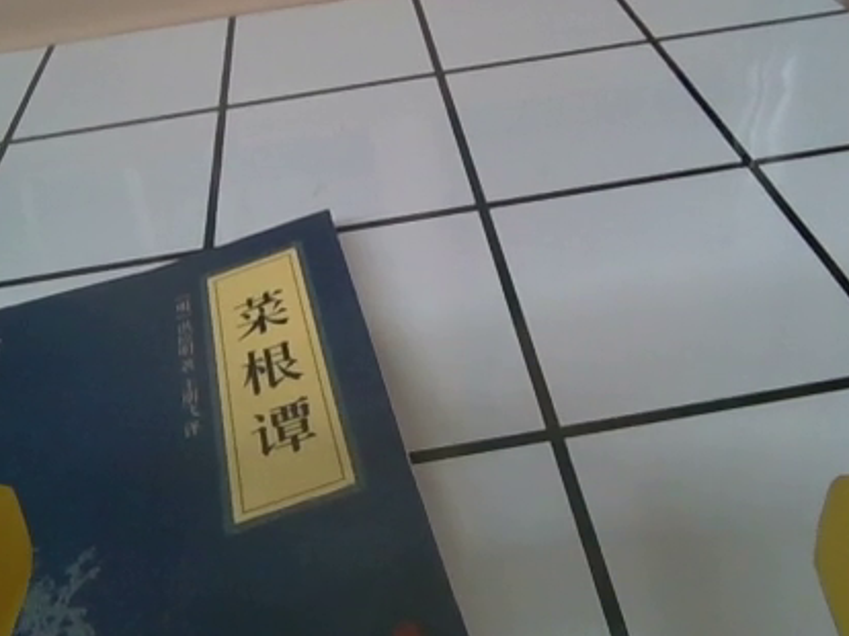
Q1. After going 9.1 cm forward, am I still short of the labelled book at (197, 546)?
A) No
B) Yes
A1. A) No

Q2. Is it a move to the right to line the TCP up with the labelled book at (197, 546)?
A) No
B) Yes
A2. A) No

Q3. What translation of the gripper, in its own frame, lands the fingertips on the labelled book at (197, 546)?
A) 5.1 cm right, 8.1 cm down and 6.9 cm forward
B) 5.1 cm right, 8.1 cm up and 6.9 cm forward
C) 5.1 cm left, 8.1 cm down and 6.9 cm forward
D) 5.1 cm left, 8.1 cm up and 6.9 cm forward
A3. C) 5.1 cm left, 8.1 cm down and 6.9 cm forward

